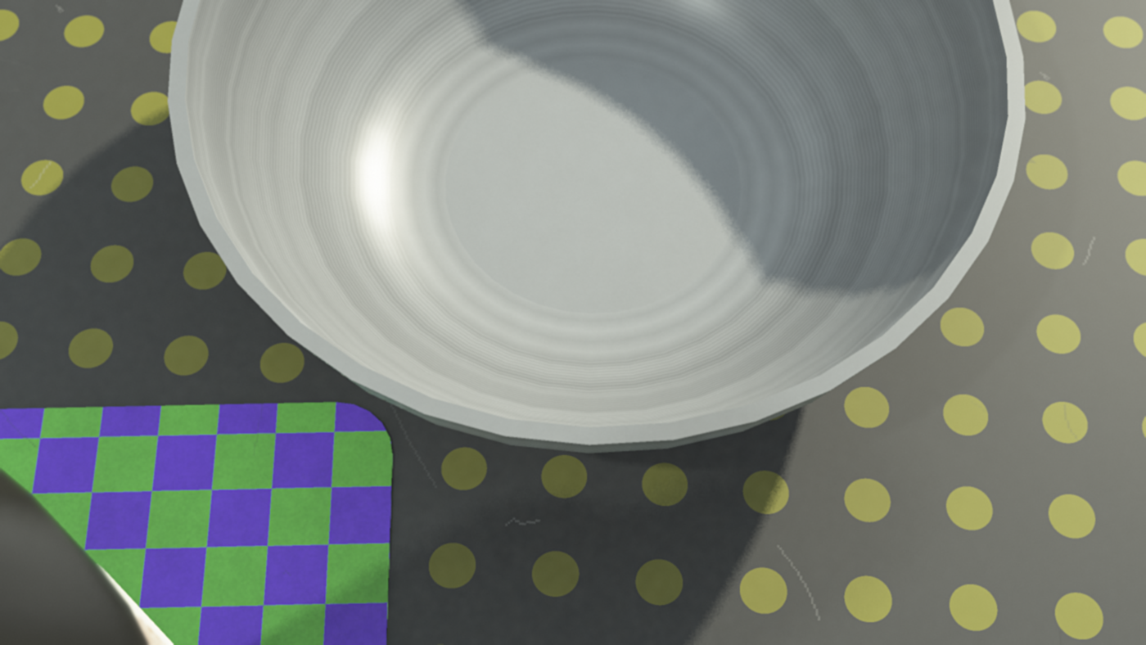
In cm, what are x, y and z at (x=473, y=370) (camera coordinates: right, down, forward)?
(-1.9, 0.9, 28.1)

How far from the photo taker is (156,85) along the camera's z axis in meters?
0.33

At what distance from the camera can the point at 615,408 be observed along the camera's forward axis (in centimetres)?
27.2

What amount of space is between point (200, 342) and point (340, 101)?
57 millimetres

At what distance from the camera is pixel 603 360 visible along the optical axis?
29.1 cm

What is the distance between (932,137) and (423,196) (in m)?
0.10

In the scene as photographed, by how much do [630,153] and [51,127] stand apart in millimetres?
126

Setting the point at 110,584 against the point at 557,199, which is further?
the point at 557,199

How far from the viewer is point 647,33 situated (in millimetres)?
327

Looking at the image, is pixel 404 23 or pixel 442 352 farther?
pixel 404 23

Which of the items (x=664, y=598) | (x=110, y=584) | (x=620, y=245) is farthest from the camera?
(x=620, y=245)

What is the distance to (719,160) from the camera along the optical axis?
12.33 inches

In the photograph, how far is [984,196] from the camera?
258 mm

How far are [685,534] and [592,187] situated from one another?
76 mm

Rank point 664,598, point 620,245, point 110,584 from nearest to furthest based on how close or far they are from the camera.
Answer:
point 110,584 → point 664,598 → point 620,245

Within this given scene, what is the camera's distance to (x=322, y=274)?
28.2 cm

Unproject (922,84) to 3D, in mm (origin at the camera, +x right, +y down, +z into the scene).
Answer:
(69, -47, 294)

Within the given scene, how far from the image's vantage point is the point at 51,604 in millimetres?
126

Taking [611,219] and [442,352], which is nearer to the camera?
[442,352]

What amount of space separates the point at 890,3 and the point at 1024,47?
4.7cm

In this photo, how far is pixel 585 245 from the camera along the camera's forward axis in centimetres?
30.4

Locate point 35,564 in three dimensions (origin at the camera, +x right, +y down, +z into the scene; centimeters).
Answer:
(-4.6, 2.1, 12.7)

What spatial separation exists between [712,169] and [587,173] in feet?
0.09
